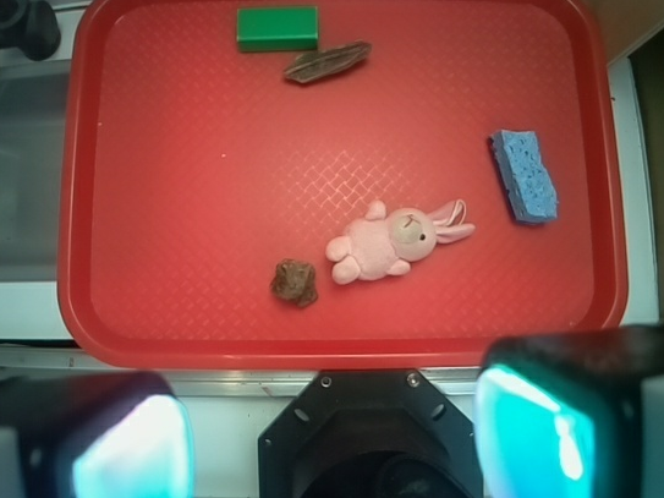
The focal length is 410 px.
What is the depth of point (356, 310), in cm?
28.8
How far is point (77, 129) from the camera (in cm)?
27.6
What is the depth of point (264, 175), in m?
0.293
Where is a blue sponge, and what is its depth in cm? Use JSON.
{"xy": [525, 174], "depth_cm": 27.8}
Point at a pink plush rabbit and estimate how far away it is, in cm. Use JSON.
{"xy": [385, 244], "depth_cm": 26.8}
